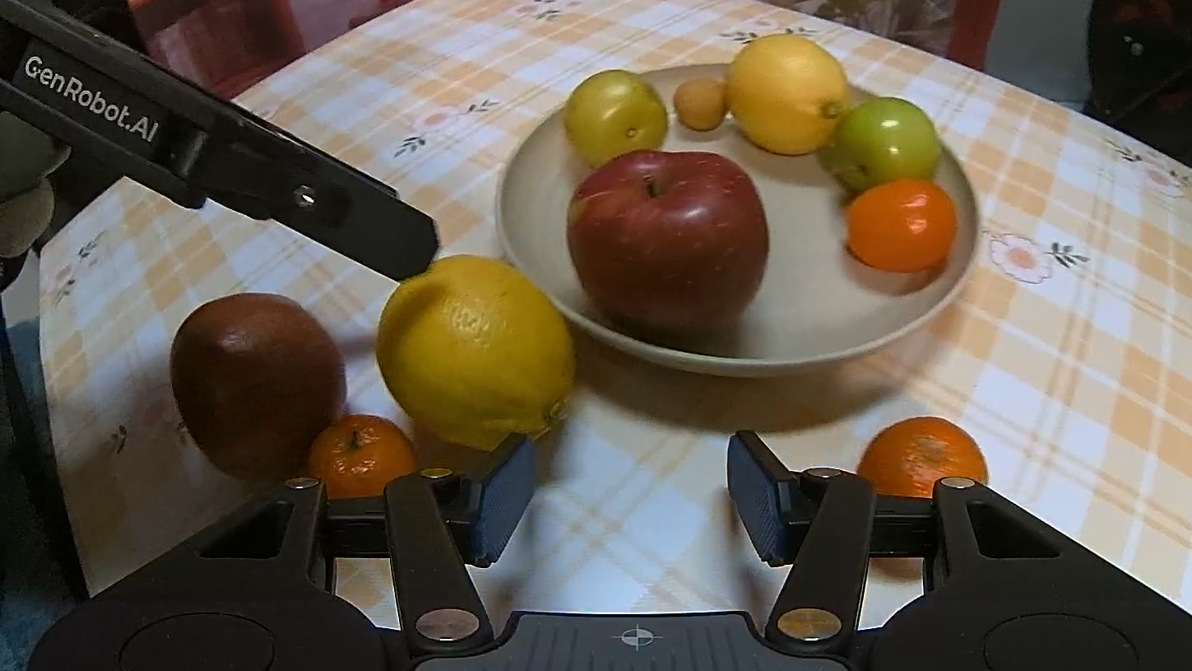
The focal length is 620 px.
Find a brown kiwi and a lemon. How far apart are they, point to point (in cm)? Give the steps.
Brown kiwi: at (257, 377), depth ~ 15.6 cm
Lemon: at (473, 351), depth ~ 15.9 cm
Gap across the image ~ 6.8 cm
Depth gap = 15.9 - 15.6 = 0.3 cm
Straight-line distance = sqrt(gap across the image**2 + depth gap**2) = sqrt(6.8**2 + 0.3**2) = 6.8 cm
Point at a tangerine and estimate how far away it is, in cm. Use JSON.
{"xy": [916, 451], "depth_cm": 14.5}
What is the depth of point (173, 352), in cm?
15.5
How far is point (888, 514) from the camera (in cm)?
8.7
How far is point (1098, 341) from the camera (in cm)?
19.3
